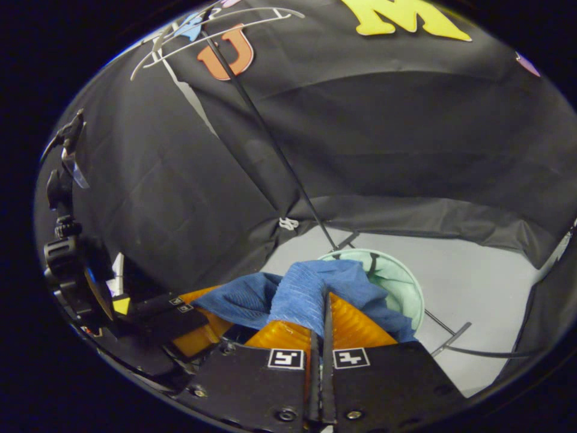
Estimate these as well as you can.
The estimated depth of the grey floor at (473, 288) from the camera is 0.467 m.
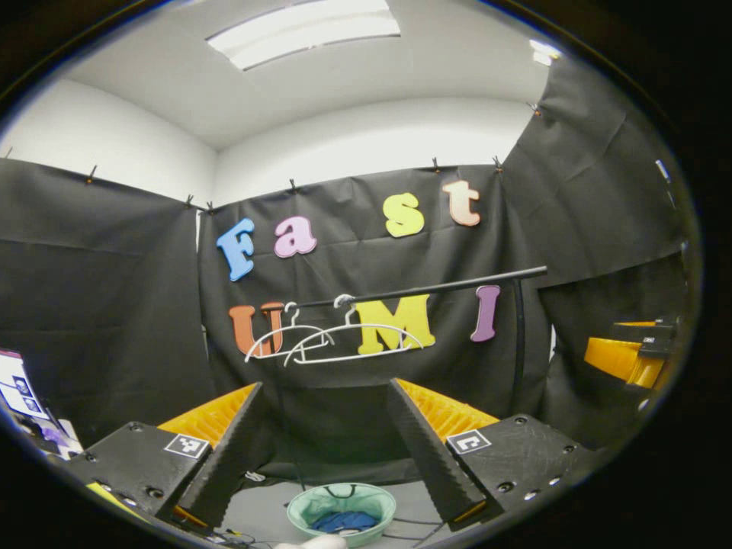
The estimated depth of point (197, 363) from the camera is 0.901 m.
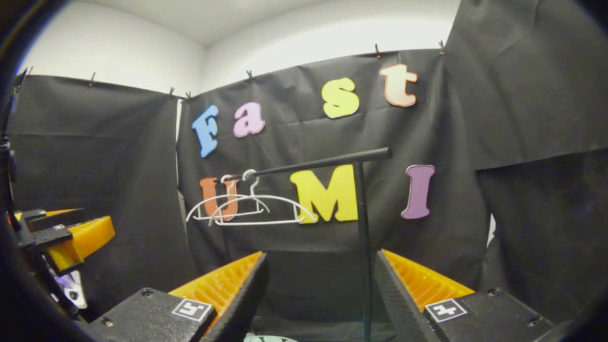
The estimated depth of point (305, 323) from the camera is 1.052 m.
